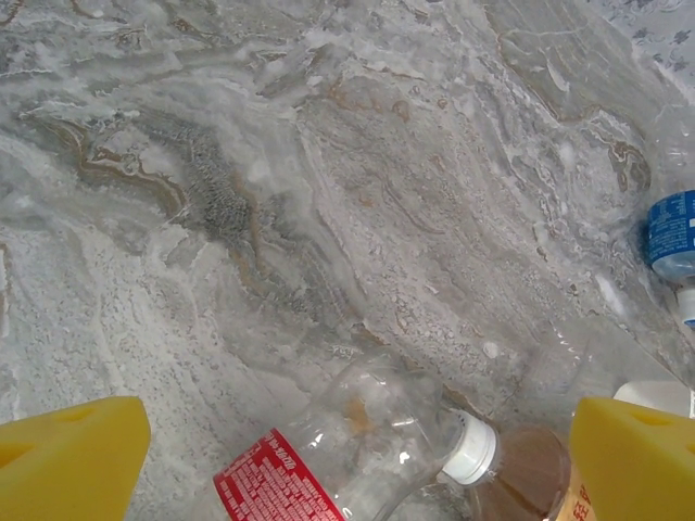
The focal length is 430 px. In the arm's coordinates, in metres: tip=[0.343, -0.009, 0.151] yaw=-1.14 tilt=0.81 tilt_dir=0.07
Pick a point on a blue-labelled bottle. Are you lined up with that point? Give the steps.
Blue-labelled bottle: at (674, 233)
Going straight down, the gripper lands at: (267, 404)
Gap right in the picture ≈ 0.270 m
Gap up in the picture ≈ 0.110 m
Picture right, in the arm's axes = (cos(yaw), sin(yaw)) = (cos(-1.14), sin(-1.14)) = (0.418, -0.909)
Picture up, in the arm's axes = (-sin(yaw), cos(yaw)) = (0.909, 0.418)
Move = gap right × picture right + gap up × picture up = 0.270 × (0.418, -0.909) + 0.110 × (0.909, 0.418) = (0.213, -0.199) m
Goal = tip + move = (0.343, -0.009) + (0.213, -0.199) = (0.556, -0.208) m
Distance to move = √(0.213² + (-0.199)²) = 0.291 m
Lined up (within 0.02 m)? 0.291 ≥ 0.02, so no
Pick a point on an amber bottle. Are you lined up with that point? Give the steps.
Amber bottle: at (532, 471)
Going straight down, the gripper lands at: (267, 404)
Gap right in the picture ≈ 0.118 m
Gap up in the picture ≈ -0.031 m
Picture right, in the arm's axes = (cos(yaw), sin(yaw)) = (cos(-1.14), sin(-1.14)) = (0.418, -0.909)
Picture up, in the arm's axes = (-sin(yaw), cos(yaw)) = (0.909, 0.418)
Move = gap right × picture right + gap up × picture up = 0.118 × (0.418, -0.909) + (-0.031) × (0.909, 0.418) = (0.021, -0.120) m
Goal = tip + move = (0.343, -0.009) + (0.021, -0.120) = (0.364, -0.129) m
Distance to move = √(0.021² + (-0.120)²) = 0.122 m
Lined up (within 0.02 m)? 0.122 ≥ 0.02, so no
